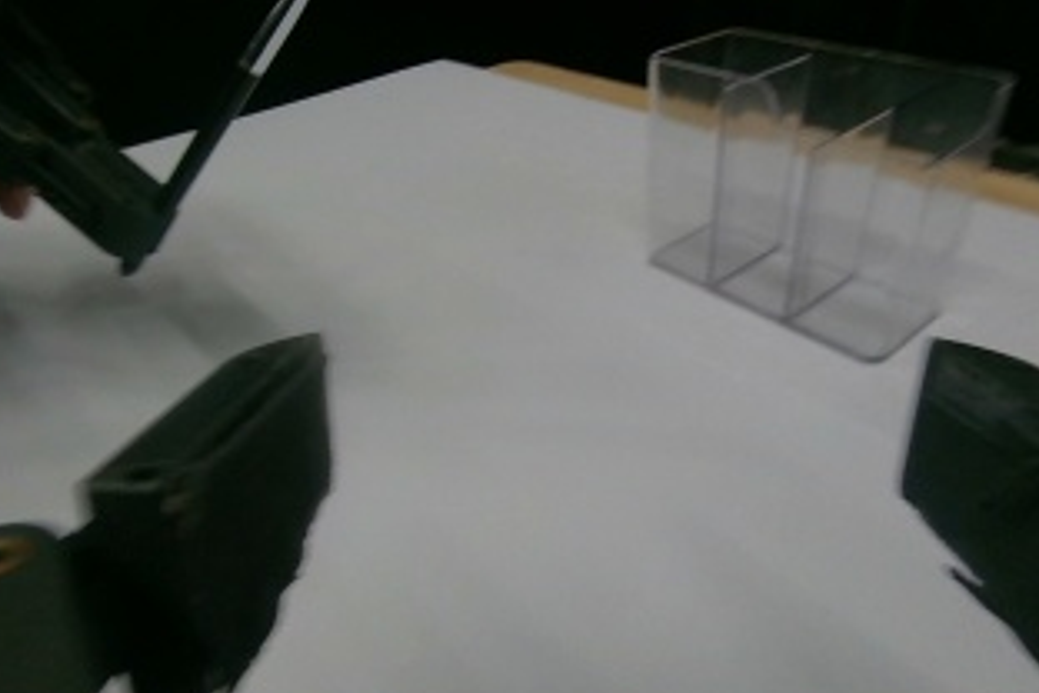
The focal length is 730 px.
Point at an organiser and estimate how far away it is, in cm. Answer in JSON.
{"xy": [844, 151], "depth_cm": 26.1}
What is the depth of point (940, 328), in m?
0.307
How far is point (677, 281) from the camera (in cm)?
35.2
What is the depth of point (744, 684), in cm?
18.9
